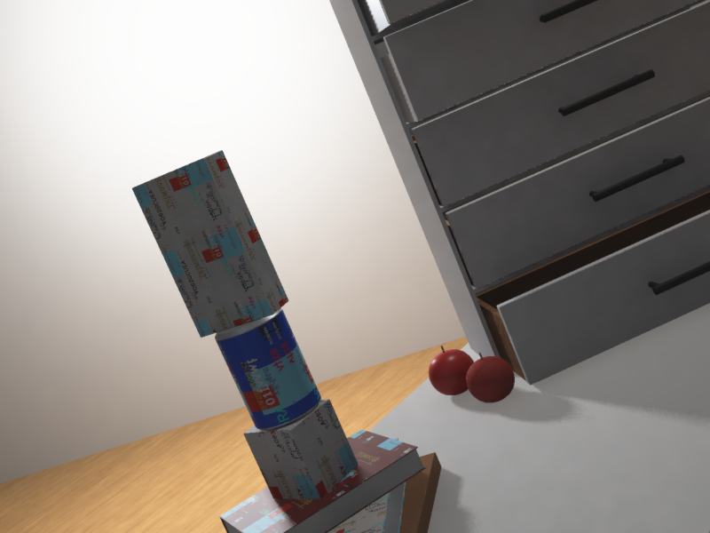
Prompt: please estimate depth for the can seen at (269,371)
Don't use digits.
Response: Ninety-two centimetres.

Prompt: please estimate depth for the box seen at (211,244)
Don't use digits.
Response: Ninety-one centimetres.

Prompt: please estimate depth for the spot at pixel (434,49)
Don't use digits.
Response: One hundred sixteen centimetres.

Prompt: please estimate depth for the spot at pixel (640,203)
Don't use digits.
Response: One hundred twenty-eight centimetres.

Prompt: please estimate depth for the spot at pixel (653,436)
Don't use digits.
Response: Ninety-five centimetres.

Prompt: please estimate depth for the spot at pixel (290,507)
Don't use digits.
Response: Ninety-five centimetres.

Prompt: What's nearer the camera in this picture, the spot at pixel (641,317) or the spot at pixel (556,441)?
Response: The spot at pixel (556,441).

